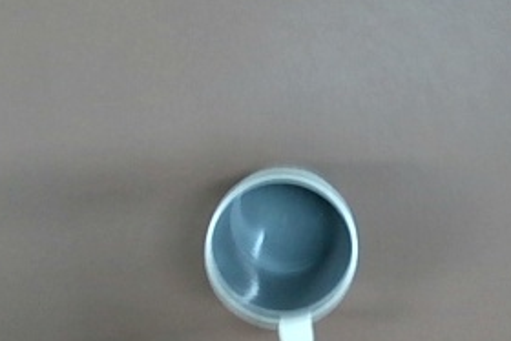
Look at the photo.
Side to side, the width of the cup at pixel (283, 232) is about 9.2cm.
